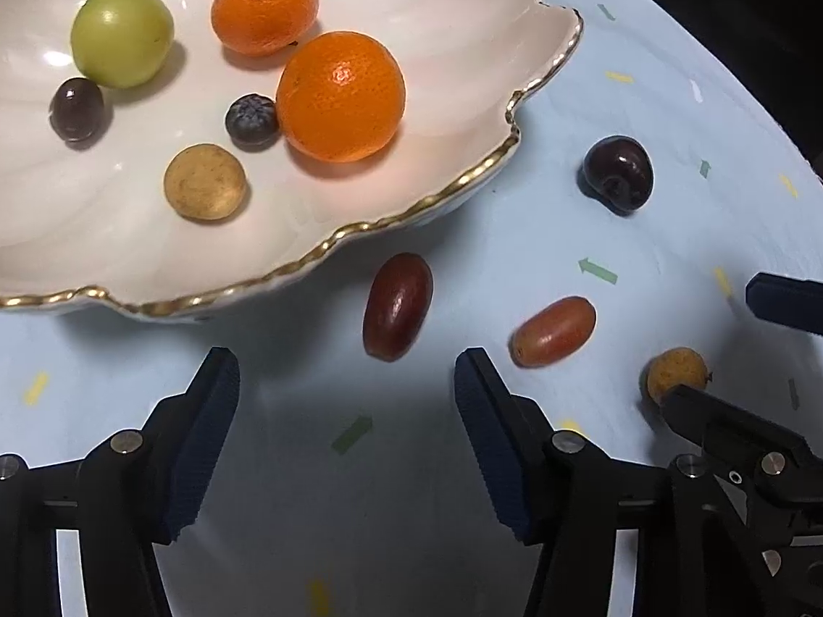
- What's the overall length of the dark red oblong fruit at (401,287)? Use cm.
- 3.4 centimetres
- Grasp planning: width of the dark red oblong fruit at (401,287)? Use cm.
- 1.9 centimetres
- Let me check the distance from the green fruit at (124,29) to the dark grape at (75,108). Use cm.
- 3.9 centimetres
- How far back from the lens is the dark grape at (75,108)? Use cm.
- 15.6 centimetres
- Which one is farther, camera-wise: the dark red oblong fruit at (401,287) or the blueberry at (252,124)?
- the blueberry
